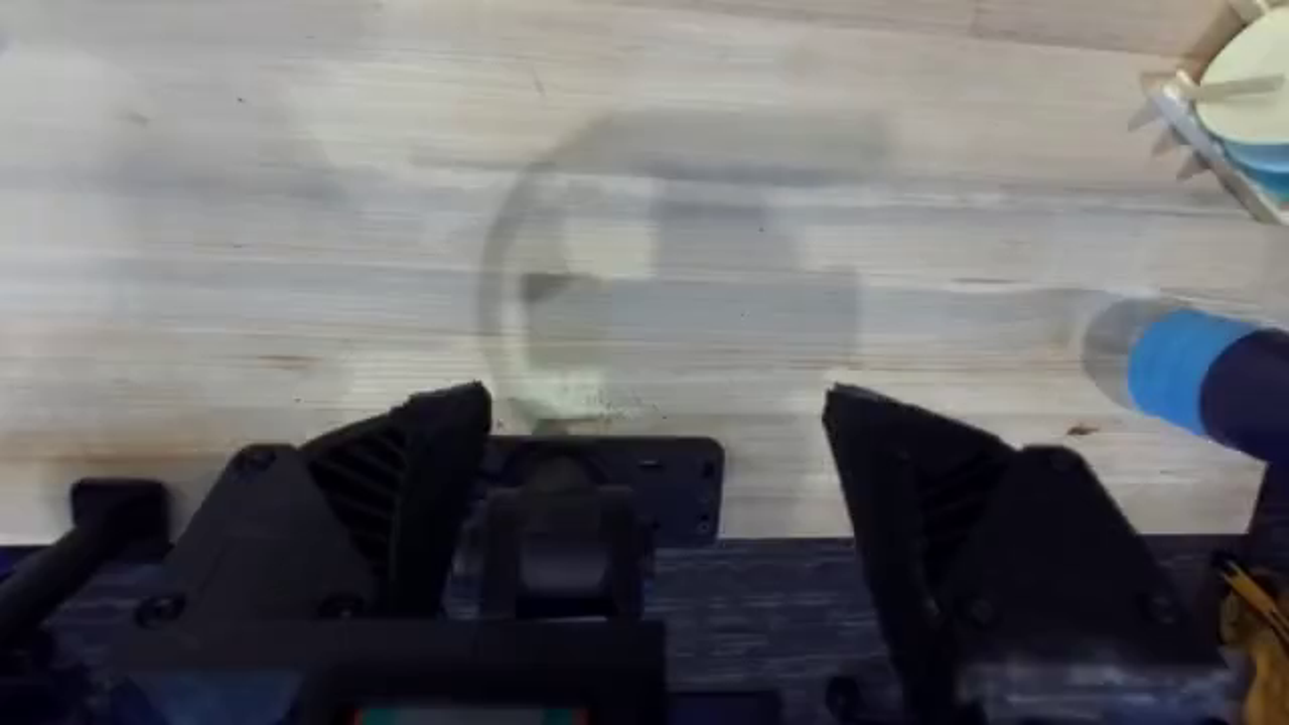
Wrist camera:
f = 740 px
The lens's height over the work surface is 418 millimetres.
